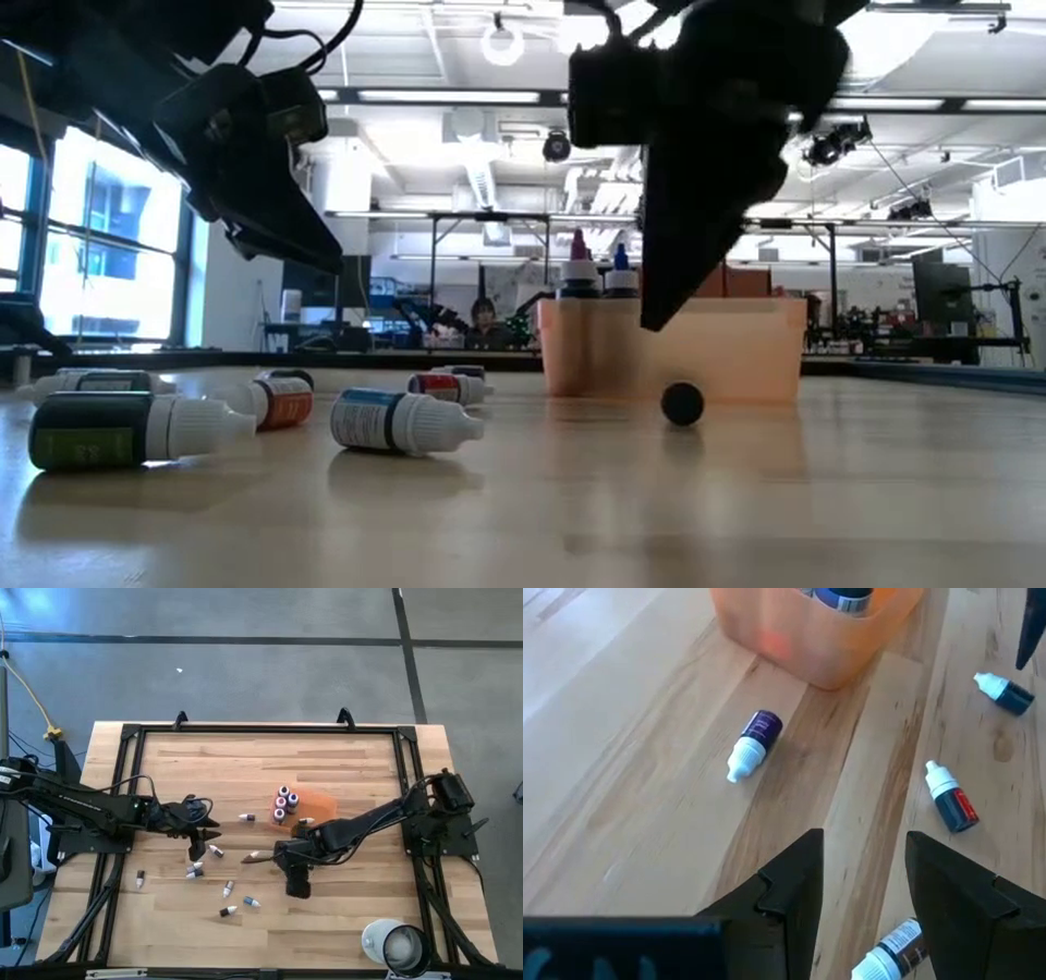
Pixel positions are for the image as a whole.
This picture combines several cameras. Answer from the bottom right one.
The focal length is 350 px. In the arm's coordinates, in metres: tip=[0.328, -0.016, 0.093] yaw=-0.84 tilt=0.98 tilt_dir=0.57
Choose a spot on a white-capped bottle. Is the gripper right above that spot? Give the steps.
White-capped bottle: at (886, 953)
Going straight down, the gripper lands at: (819, 922)
Gap right in the picture ≈ 0.029 m
Gap up in the picture ≈ -0.017 m
Picture right, in the arm's axes = (cos(yaw), sin(yaw)) = (cos(-0.84), sin(-0.84)) = (0.667, -0.745)
Picture up, in the arm's axes = (-sin(yaw), cos(yaw)) = (0.745, 0.667)
Move = gap right · picture right + gap up · picture up = 0.029 · (0.667, -0.745) + (-0.017) · (0.745, 0.667) = (0.007, -0.033) m
New position = tip + move = (0.328, -0.016) + (0.007, -0.033) = (0.335, -0.049) m
Distance to move = √(0.007² + (-0.033)²) = 0.034 m
Lined up (within 0.02 m)? 0.034 ≥ 0.02, so no
